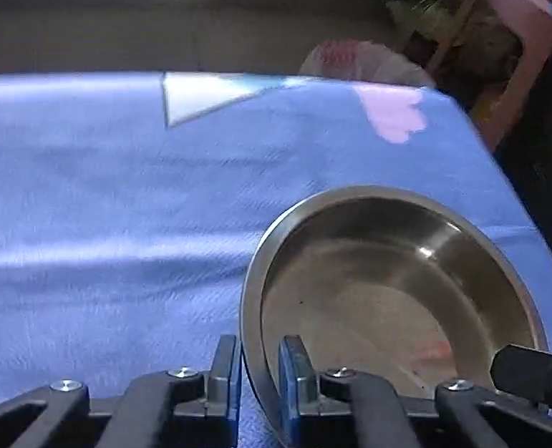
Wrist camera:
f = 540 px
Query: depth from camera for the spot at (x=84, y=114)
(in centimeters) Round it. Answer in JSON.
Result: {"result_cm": 24}
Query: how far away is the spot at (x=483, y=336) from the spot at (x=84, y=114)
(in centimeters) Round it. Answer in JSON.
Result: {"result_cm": 20}
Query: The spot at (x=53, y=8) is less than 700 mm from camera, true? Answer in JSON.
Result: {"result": false}
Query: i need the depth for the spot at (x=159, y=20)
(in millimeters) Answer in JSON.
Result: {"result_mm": 1195}
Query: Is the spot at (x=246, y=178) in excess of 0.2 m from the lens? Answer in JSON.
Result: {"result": true}
